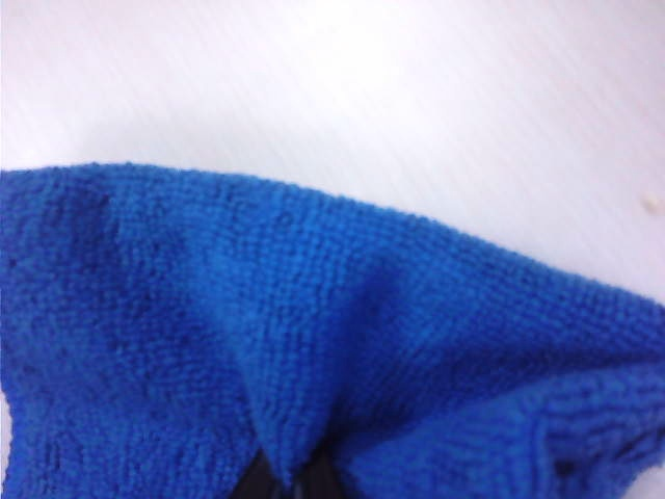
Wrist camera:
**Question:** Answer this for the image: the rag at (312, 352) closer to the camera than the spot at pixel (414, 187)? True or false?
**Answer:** True.

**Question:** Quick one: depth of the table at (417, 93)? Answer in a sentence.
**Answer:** It's 0.111 m away.

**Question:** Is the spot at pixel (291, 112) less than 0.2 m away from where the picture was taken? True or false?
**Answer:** True.

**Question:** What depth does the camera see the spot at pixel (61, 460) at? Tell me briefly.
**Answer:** Estimated at 0.100 m.

